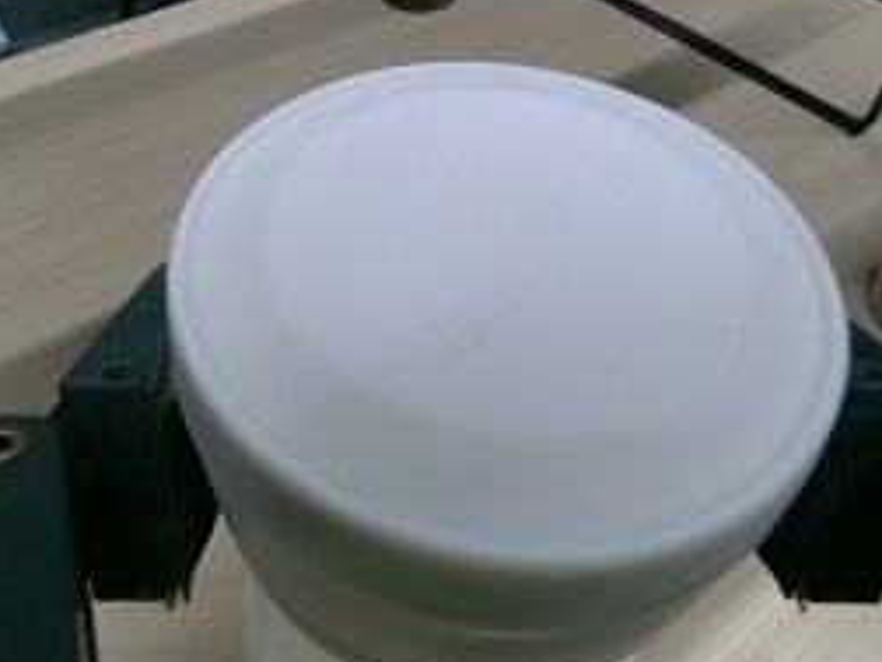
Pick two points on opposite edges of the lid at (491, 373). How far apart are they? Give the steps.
Real span ≈ 6.0 cm
Endpoints: (173, 373), (848, 373)
Span in the image = 848 - 173 = 675 px
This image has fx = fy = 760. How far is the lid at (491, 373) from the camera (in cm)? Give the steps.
Depth = focal length × real span / span in the image = 760 × 6.0 / 675 = 6.8 cm
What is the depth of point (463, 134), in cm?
8.6
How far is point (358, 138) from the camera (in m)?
0.08
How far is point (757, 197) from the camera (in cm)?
8.1
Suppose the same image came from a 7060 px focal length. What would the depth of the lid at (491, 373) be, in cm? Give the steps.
Depth = focal length × real span / span in the image = 7060 × 6.0 / 675 = 62.8 cm
